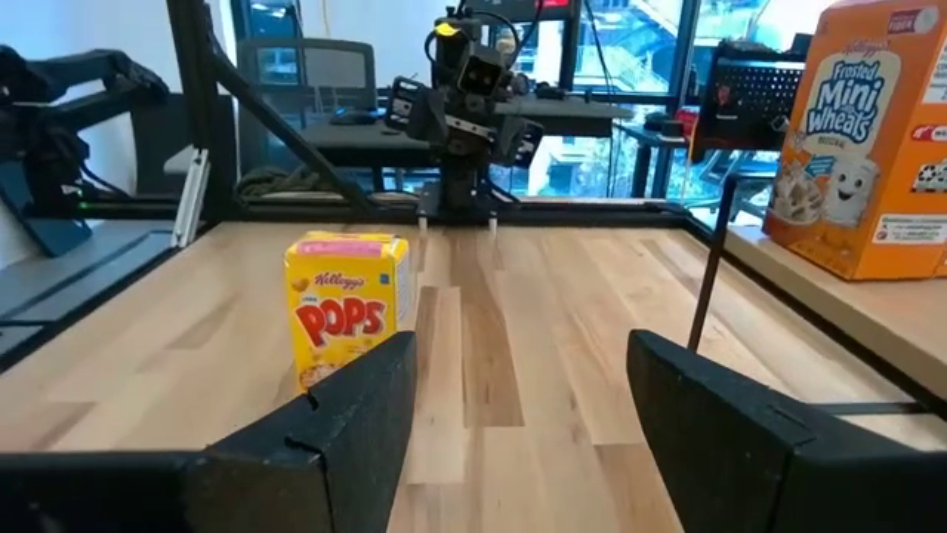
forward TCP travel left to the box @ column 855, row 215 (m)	0.119
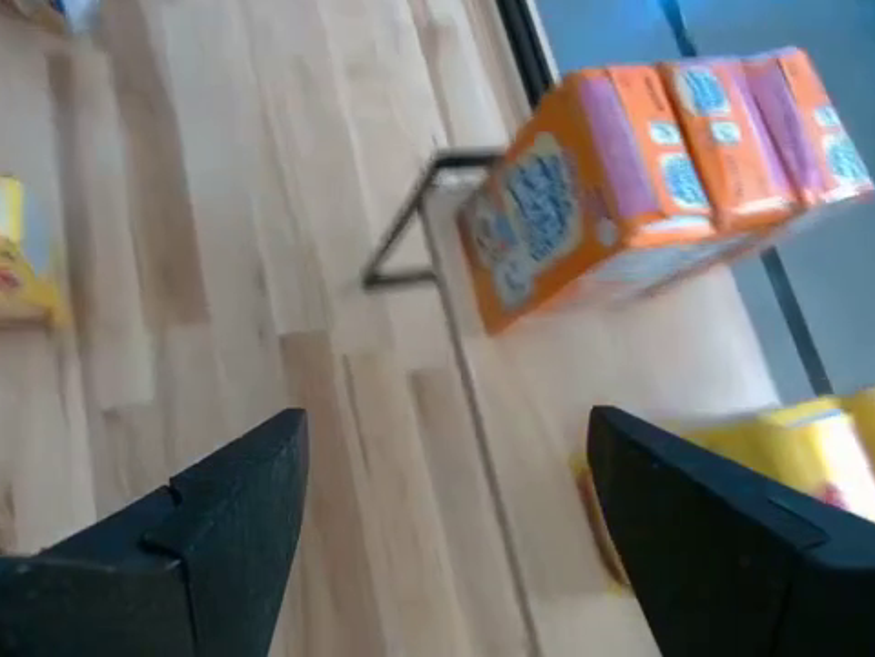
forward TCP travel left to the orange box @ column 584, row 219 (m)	0.129
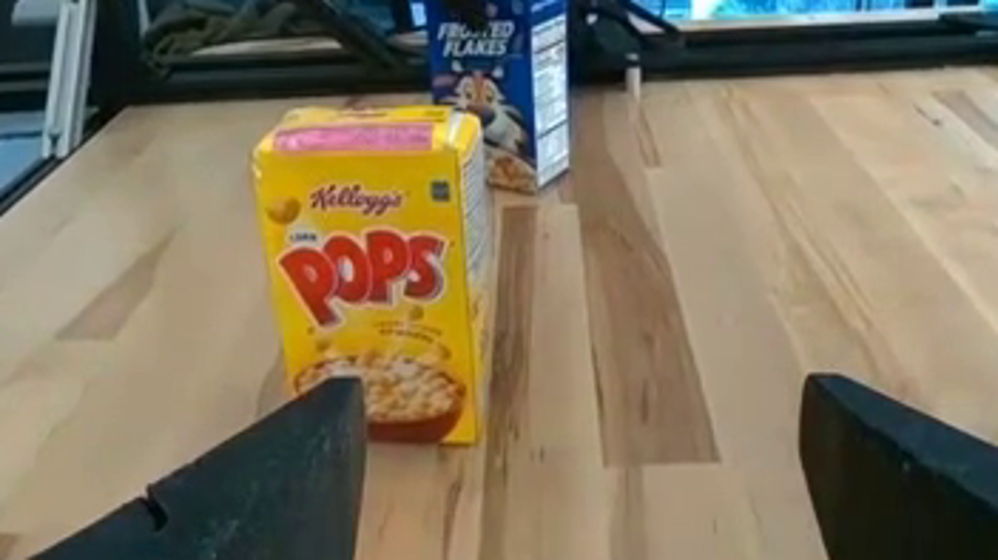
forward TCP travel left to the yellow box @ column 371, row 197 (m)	0.207
